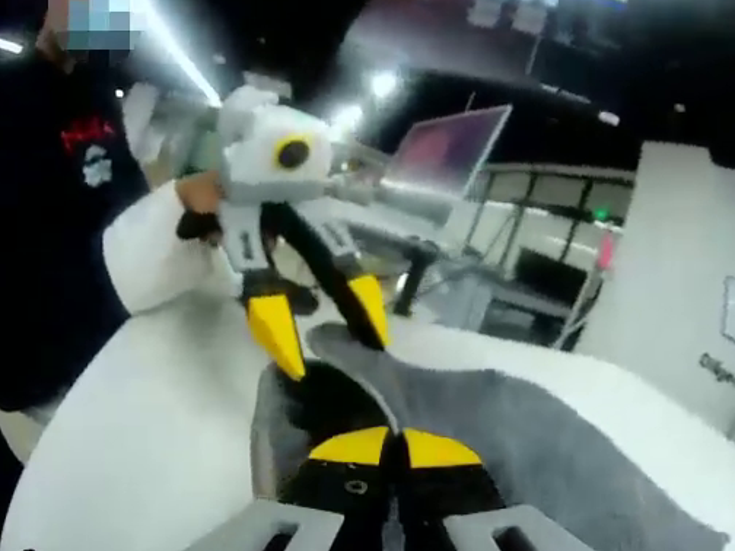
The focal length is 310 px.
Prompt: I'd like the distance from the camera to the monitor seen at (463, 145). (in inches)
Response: 18.0 in

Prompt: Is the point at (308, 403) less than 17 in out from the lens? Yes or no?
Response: yes

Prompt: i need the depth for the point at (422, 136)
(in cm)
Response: 62.2 cm

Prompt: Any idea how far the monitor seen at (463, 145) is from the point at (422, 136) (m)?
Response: 0.191 m

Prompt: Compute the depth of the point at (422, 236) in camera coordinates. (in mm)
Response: 427 mm

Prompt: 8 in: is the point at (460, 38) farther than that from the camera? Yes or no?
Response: yes

